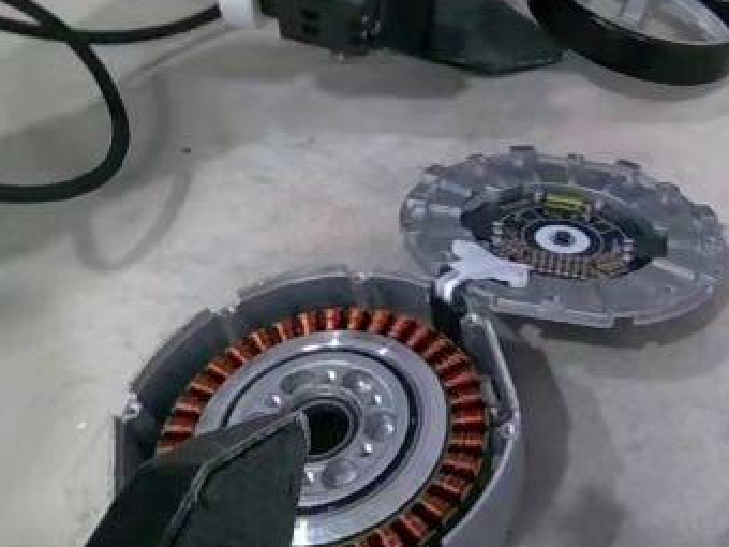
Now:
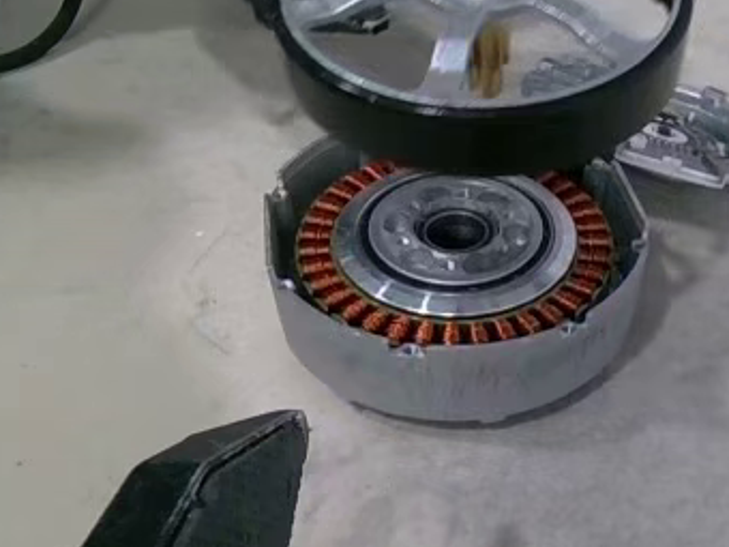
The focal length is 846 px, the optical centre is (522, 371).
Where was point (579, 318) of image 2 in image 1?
[443, 535]
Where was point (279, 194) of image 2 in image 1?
[133, 408]
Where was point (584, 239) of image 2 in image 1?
[455, 417]
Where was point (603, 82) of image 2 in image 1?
moved
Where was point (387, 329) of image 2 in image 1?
out of view
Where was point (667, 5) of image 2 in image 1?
moved
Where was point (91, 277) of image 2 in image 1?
out of view
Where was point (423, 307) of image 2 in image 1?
hidden
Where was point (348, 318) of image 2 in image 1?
out of view
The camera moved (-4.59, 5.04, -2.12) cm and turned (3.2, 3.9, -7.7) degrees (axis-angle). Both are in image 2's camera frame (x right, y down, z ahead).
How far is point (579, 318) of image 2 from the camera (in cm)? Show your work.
Same point in image 1: (443, 535)
Lens distortion: small
Corrected for the turn = (443, 535) rotated by (-3.2, -3.9, 7.7) degrees = (358, 570)
Shift in y = 570 - 318 = 252 px
Pixels from centre = 570 - 371 = 199 px
Depth = (focal length · move down - pixels from centre · move ahead) / shift = (846 · 5.04 - 199 · (-2.12)) / 252 = (4263.84 - (-421.88)) / 252 = 4685.72 / 252 = 18.6 cm
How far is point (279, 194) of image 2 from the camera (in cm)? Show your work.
Same point in image 1: (133, 408)
Lens distortion: small
Corrected for the turn = (133, 408) rotated by (-3.2, -3.9, 7.7) degrees = (55, 399)
Shift in x = 55 - 279 = -224 px
Pixels from centre = 55 - 522 = -467 px
Depth = (focal length · move right - pixels from centre · move ahead) / shift = (846 · (-4.59) - (-467) · (-2.12)) / (-224) = (-3883.14 - 990.04) / (-224) = -4873.18 / (-224) = 21.8 cm
